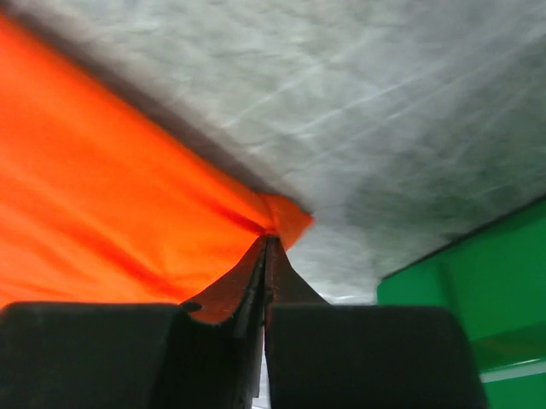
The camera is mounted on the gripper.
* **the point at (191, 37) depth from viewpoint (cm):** 10
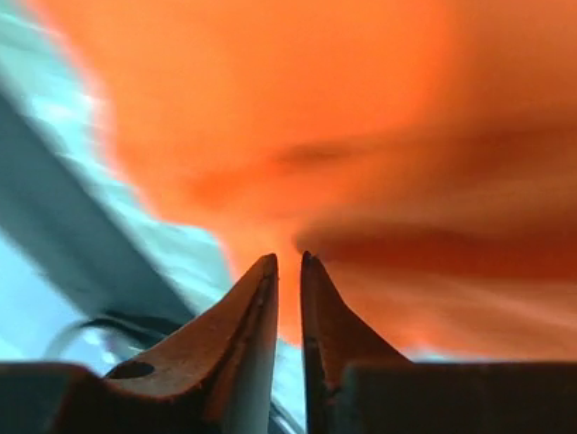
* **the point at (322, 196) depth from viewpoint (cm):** 14
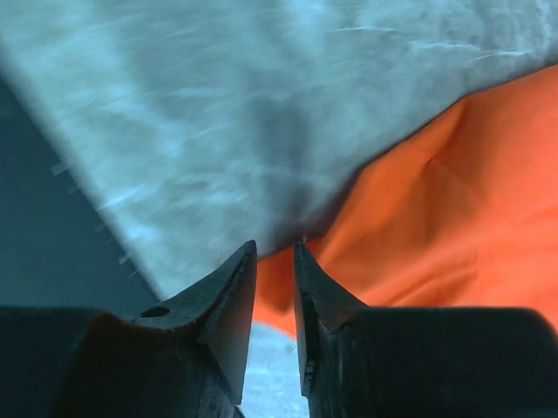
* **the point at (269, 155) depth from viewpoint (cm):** 16
